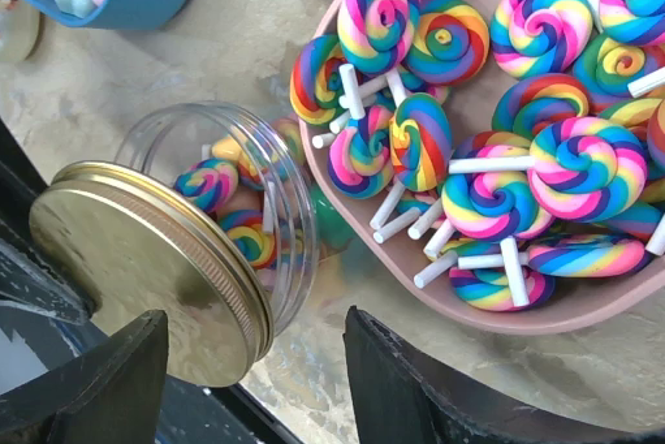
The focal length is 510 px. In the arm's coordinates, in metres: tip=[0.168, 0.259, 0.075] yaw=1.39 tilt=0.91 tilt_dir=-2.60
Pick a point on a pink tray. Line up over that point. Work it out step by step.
Pink tray: at (582, 304)
Spot straight below the gripper: (254, 318)
Offset right in the picture ≈ 0.077 m
Offset up in the picture ≈ 0.015 m
Picture right, in the arm's axes = (cos(yaw), sin(yaw)) = (cos(1.39), sin(1.39)) = (0.180, 0.984)
Picture up, in the arm's axes = (-sin(yaw), cos(yaw)) = (-0.984, 0.180)
Move = offset right * picture right + offset up * picture up = 0.077 * (0.180, 0.984) + 0.015 * (-0.984, 0.180) = (-0.001, 0.078) m
New position = tip + move = (0.168, 0.259) + (-0.001, 0.078) = (0.167, 0.337) m
Distance to move = sqrt((-0.001)^2 + 0.078^2) = 0.078 m
Lined up before the move (within 0.02 m)? 0.078 >= 0.02, so no
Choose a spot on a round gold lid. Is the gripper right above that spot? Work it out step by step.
Round gold lid: at (146, 251)
Spot straight below the gripper: (254, 318)
Offset right in the picture ≈ -0.017 m
Offset up in the picture ≈ 0.021 m
Picture right, in the arm's axes = (cos(yaw), sin(yaw)) = (cos(1.39), sin(1.39)) = (0.180, 0.984)
Picture up, in the arm's axes = (-sin(yaw), cos(yaw)) = (-0.984, 0.180)
Move = offset right * picture right + offset up * picture up = -0.017 * (0.180, 0.984) + 0.021 * (-0.984, 0.180) = (-0.024, -0.013) m
New position = tip + move = (0.168, 0.259) + (-0.024, -0.013) = (0.144, 0.246) m
Distance to move = sqrt((-0.024)^2 + (-0.013)^2) = 0.027 m
Lined up (within 0.02 m)? 0.027 >= 0.02, so no
